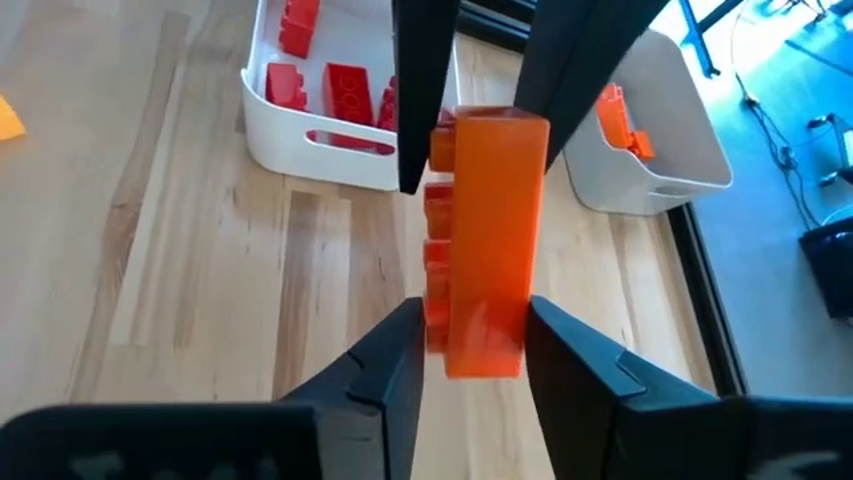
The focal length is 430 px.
Right or left: which way to slide the gripper toward the yellow block? Left, judging by the image.
Tool tip moves 20 cm along its heading. Still short of the yellow block afterwards? No.
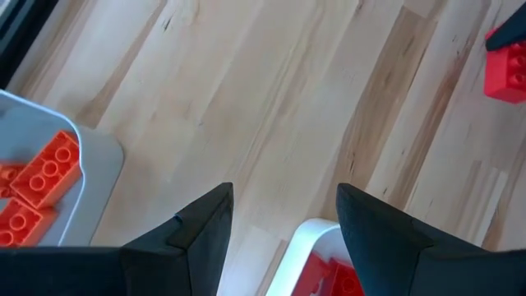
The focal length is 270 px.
Right or left: which way to slide the gripper toward the red block @ (505, 82)? Right, judging by the image.
Tool tip moves 7 cm along its heading. Still short of the red block @ (505, 82) afterwards? Yes.
